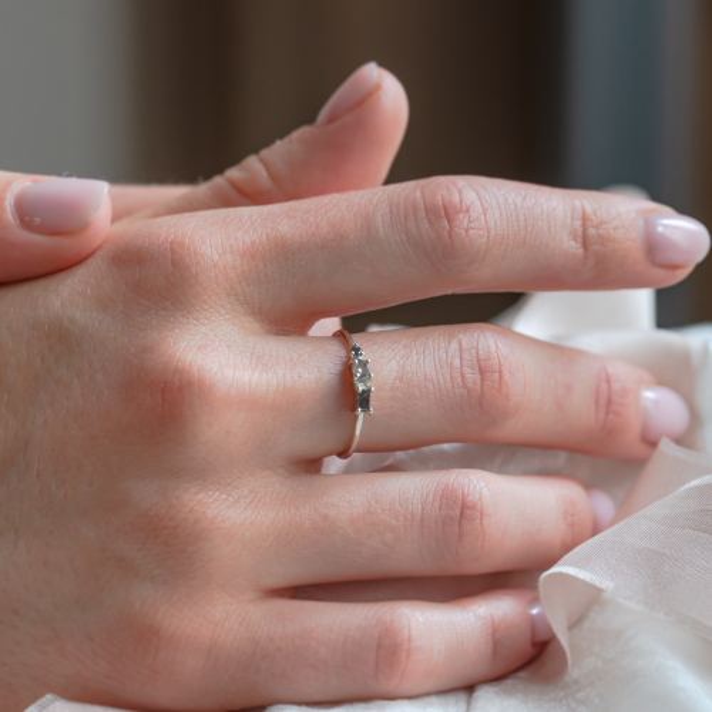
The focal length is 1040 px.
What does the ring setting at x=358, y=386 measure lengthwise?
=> About 1.9 centimeters.
